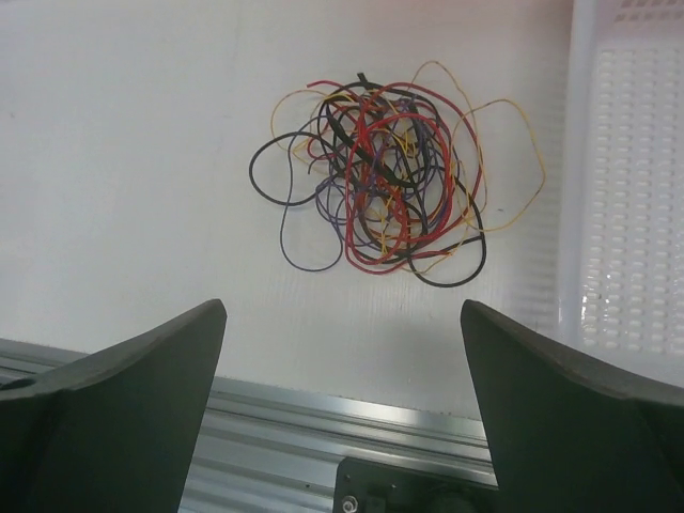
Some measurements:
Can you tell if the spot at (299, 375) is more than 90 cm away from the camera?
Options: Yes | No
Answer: No
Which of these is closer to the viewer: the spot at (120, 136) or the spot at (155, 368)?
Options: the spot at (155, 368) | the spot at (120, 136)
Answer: the spot at (155, 368)
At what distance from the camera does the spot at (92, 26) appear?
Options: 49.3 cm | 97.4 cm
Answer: 49.3 cm
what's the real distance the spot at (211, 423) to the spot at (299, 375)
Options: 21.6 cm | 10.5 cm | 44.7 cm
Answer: 10.5 cm
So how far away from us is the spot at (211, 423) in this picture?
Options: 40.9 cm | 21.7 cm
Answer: 40.9 cm
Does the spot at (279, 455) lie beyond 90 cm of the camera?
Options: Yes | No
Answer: No
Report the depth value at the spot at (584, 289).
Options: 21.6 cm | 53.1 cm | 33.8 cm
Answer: 33.8 cm
